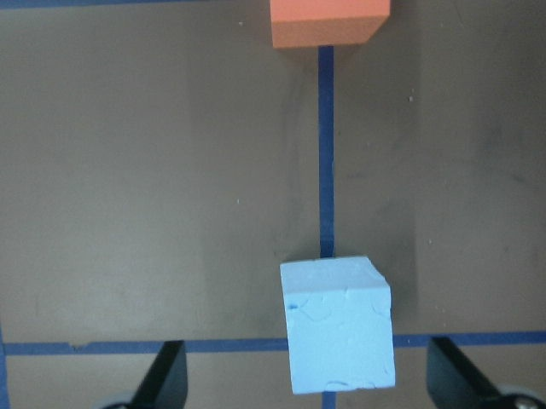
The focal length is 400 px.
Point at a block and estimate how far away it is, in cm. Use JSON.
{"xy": [336, 297], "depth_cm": 21.9}
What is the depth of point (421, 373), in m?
0.289
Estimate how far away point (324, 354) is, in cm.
22.3
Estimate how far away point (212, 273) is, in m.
0.279
